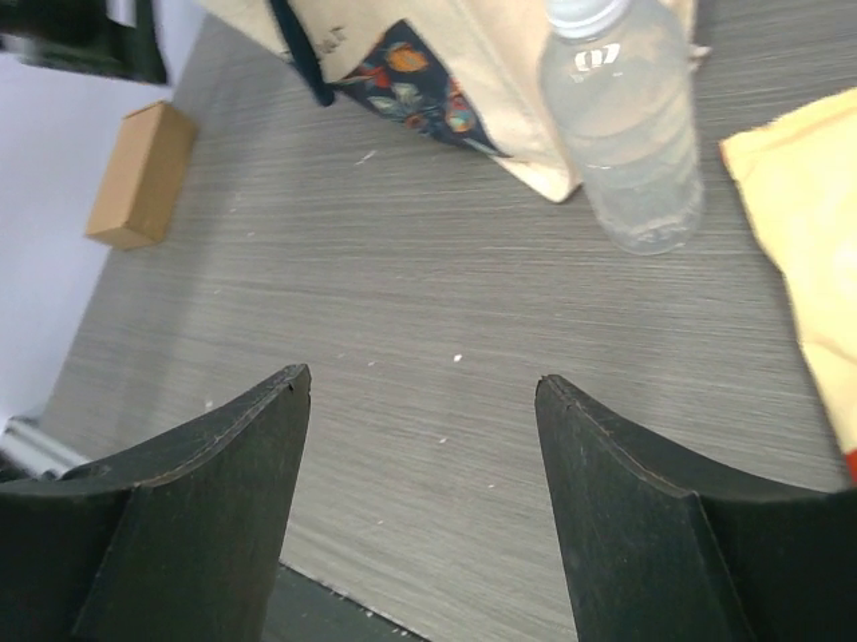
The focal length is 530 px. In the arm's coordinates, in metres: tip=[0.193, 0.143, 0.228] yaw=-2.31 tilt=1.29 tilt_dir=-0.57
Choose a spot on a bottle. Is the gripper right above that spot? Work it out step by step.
Bottle: at (613, 80)
Spot straight below the gripper: (601, 458)
Offset right in the picture: about 0.058 m
Offset up in the picture: about 0.128 m
Picture right, in the arm's axes = (cos(yaw), sin(yaw)) = (cos(-2.31), sin(-2.31)) = (-0.674, -0.739)
Picture up, in the arm's axes = (-sin(yaw), cos(yaw)) = (0.739, -0.674)
Move = offset right * picture right + offset up * picture up = 0.058 * (-0.674, -0.739) + 0.128 * (0.739, -0.674) = (0.055, -0.129) m
New position = tip + move = (0.193, 0.143) + (0.055, -0.129) = (0.248, 0.014) m
Length of the move = sqrt(0.055^2 + (-0.129)^2) = 0.140 m
Lined up (within 0.02 m)? 0.140 >= 0.02, so no
